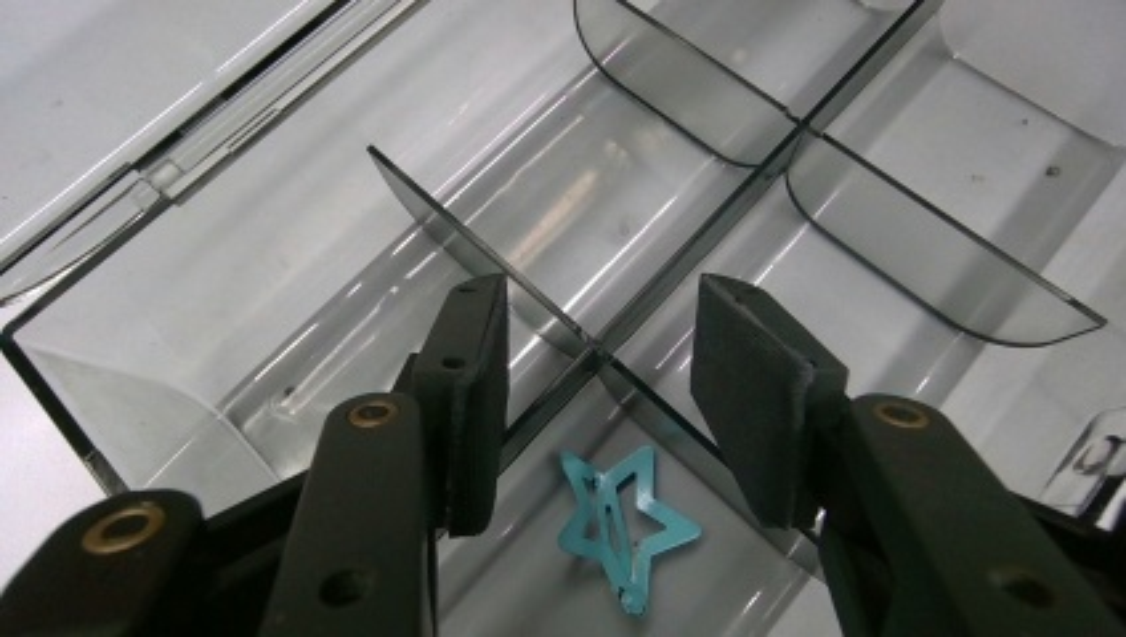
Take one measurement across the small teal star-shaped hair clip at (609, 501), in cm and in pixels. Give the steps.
Actual span ≈ 2.5 cm
Edge pixels: (561, 455), (661, 551)
Span in pixels = √((661 - 561)² + (551 - 455)²) = 139 px
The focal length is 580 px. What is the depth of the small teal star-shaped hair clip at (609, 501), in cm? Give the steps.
Depth = focal length · actual span / span in pixels = 580 · 2.5 / 139 = 10.4 cm
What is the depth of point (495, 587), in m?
0.110
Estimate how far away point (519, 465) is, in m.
0.116
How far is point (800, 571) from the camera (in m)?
0.108
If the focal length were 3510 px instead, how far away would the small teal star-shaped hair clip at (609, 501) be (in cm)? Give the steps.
Depth = focal length · actual span / span in pixels = 3510 · 2.5 / 139 = 63.1 cm
